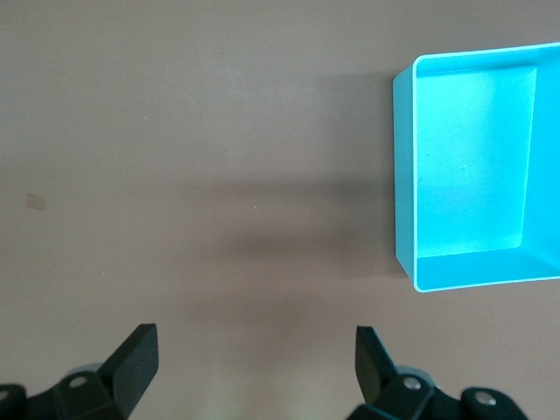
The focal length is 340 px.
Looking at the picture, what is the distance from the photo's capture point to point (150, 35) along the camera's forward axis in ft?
1.597

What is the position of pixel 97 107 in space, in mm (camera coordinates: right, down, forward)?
(-279, -157, 507)

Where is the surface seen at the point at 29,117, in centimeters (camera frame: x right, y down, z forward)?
(-38.3, -14.2, 50.8)

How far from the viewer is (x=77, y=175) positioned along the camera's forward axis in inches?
20.86

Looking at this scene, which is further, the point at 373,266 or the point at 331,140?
the point at 373,266

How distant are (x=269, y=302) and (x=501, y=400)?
51.4 cm

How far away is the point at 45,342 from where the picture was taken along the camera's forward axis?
597mm

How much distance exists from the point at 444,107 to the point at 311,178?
231mm

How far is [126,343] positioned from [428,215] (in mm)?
530

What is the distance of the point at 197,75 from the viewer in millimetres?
501

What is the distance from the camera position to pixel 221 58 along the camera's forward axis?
1.629 ft

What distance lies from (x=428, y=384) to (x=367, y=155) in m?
0.465

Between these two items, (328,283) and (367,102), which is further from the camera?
(328,283)

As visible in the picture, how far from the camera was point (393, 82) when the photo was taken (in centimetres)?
51.2

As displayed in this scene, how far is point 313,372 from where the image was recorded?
627 millimetres

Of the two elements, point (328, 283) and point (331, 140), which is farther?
point (328, 283)

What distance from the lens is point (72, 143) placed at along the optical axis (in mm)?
519
